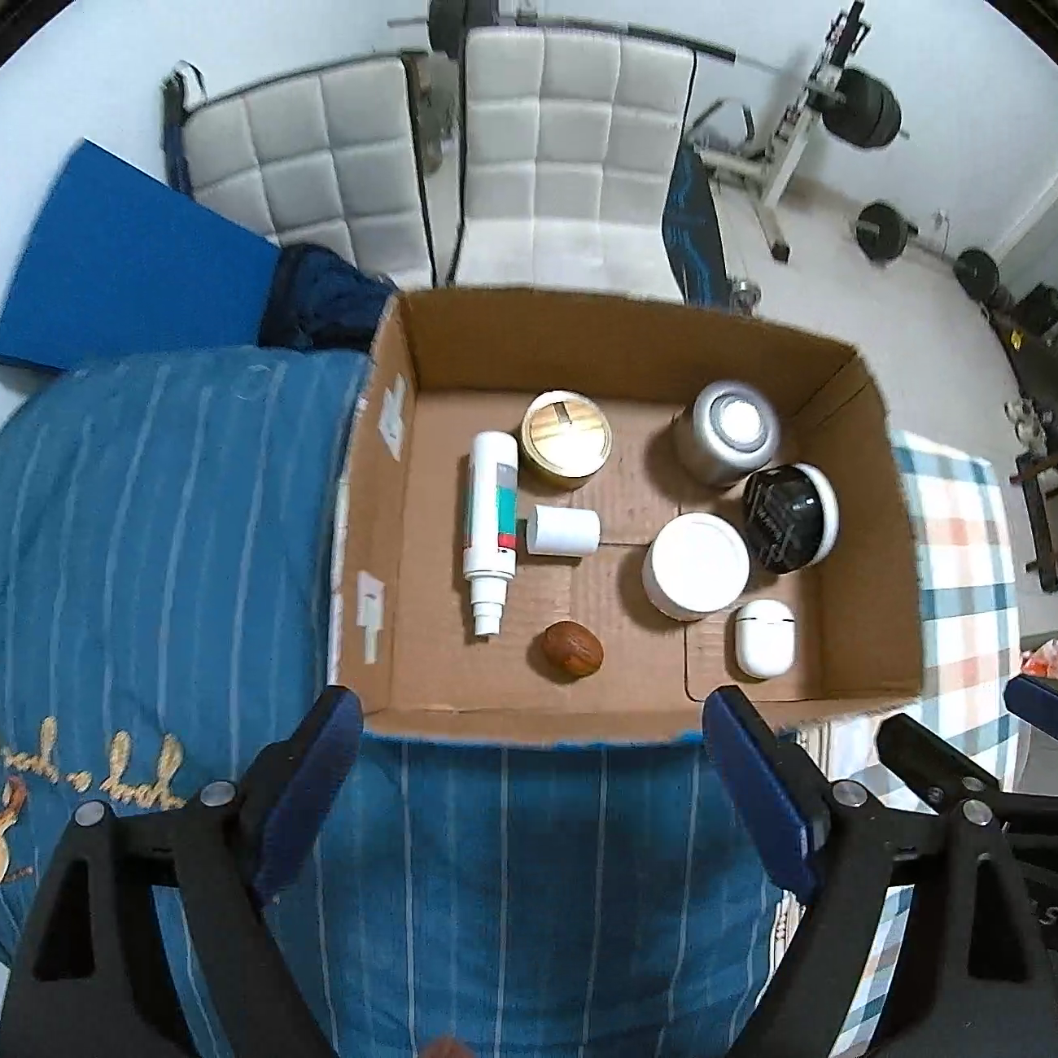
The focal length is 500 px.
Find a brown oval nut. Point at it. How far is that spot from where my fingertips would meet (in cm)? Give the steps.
Where the fingertips would meet: pixel (528, 681), depth ≈ 13.1 cm
Brown oval nut: pixel (572, 649), depth ≈ 29.2 cm
Ahead = object depth − fingertip depth = 29.2 − 13.1 = 16.1 cm
Right of the fingertips ≈ 2.6 cm
Down from the fingertips ≈ 2.4 cm
Total distance = √(ahead² + right² + down²) = √(16.1² + 2.6² + 2.4²) = 16.5 cm
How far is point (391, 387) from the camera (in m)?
0.29
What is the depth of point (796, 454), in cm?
36.6
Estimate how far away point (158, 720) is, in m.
0.28
